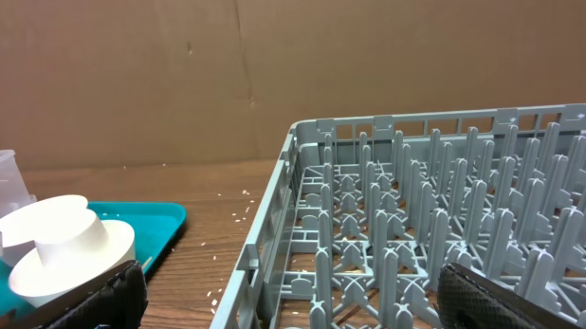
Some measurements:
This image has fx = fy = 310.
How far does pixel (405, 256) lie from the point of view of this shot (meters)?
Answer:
It's about 0.33 meters away.
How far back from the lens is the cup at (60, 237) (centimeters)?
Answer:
Somewhere near 30 centimeters.
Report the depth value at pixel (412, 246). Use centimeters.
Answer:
Somewhere near 35 centimeters.
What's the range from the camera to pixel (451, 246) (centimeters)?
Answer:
The camera is 32 centimeters from pixel (451, 246).
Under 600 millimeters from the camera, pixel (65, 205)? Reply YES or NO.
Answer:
YES
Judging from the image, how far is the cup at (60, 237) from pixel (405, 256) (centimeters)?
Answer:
Around 35 centimeters.
